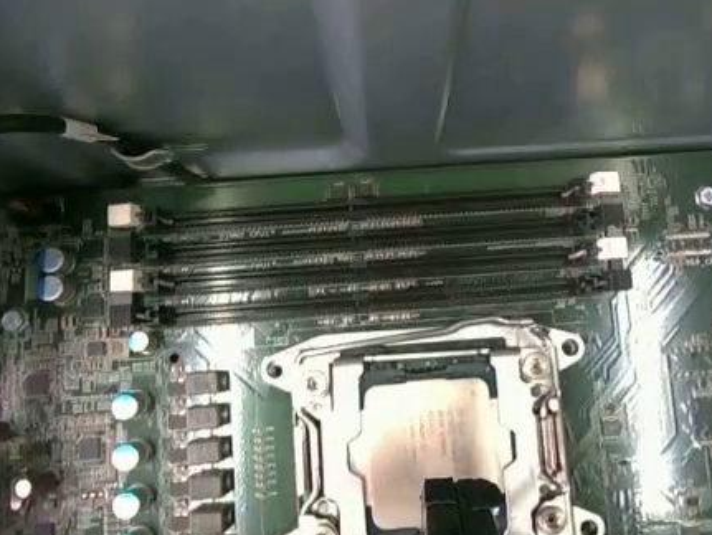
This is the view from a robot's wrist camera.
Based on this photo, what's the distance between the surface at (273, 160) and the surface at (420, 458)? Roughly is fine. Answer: 104 mm.
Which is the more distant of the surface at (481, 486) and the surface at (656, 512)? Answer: The surface at (656, 512).
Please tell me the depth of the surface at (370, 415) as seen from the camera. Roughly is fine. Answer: 200 mm.
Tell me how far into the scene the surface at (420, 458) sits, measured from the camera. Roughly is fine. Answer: 197 mm.
